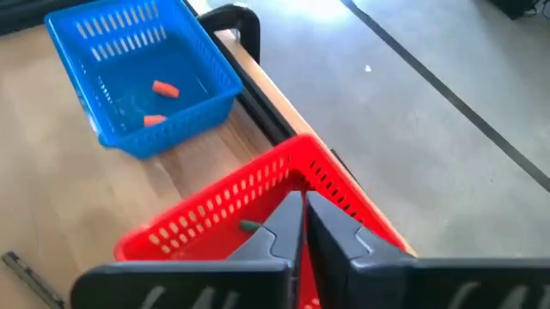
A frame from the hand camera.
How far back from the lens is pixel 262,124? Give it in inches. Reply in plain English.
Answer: The estimated depth of pixel 262,124 from the camera is 10.3 in.
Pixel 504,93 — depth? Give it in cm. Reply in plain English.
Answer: In camera coordinates, pixel 504,93 has a depth of 149.9 cm.
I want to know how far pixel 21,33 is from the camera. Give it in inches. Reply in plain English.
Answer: The camera is separated from pixel 21,33 by 11.2 in.
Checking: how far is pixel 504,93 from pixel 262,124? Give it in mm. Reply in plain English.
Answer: The vector from pixel 504,93 to pixel 262,124 has a length of 1774 mm.
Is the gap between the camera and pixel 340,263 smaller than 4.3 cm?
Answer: no
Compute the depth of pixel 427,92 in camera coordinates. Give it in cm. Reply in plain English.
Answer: Seen from the camera, pixel 427,92 lies at a depth of 142.9 cm.
